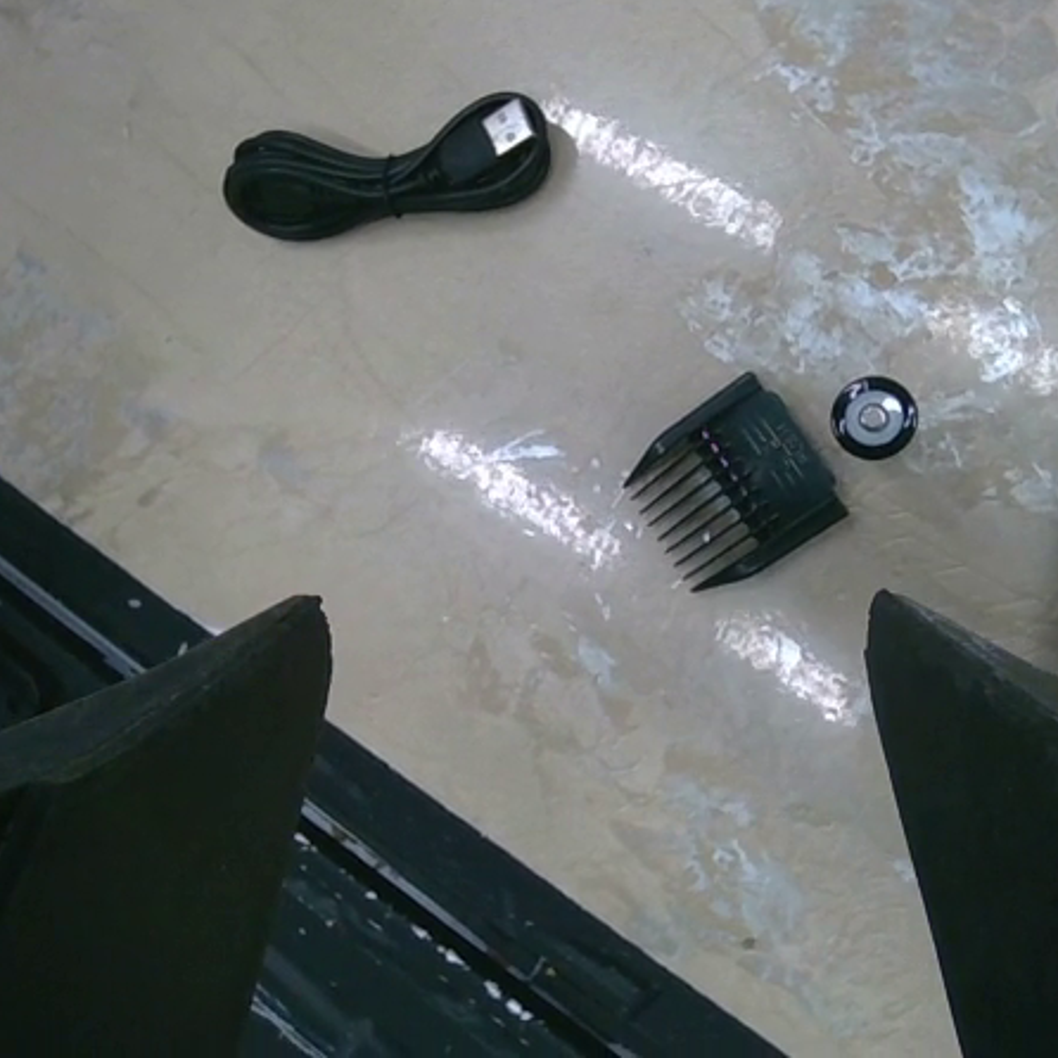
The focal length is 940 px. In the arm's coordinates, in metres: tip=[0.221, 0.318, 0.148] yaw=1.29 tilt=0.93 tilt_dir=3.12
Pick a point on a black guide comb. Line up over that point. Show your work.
Black guide comb: at (736, 489)
Going straight down, the gripper lands at: (744, 568)
Offset right in the image ≈ -0.002 m
Offset up in the image ≈ 0.022 m
Image right, in the arm's axes = (cos(yaw), sin(yaw)) = (cos(1.29), sin(1.29)) = (0.277, 0.961)
Image up, in the arm's axes = (-sin(yaw), cos(yaw)) = (-0.961, 0.277)
Move = offset right × image right + offset up × image up = -0.002 × (0.277, 0.961) + 0.022 × (-0.961, 0.277) = (-0.022, 0.004) m
Goal = tip + move = (0.221, 0.318) + (-0.022, 0.004) = (0.199, 0.322) m
Distance to move = √((-0.022)² + 0.004²) = 0.022 m
Lined up to begin with (within 0.02 m)? 0.022 ≥ 0.02, so no
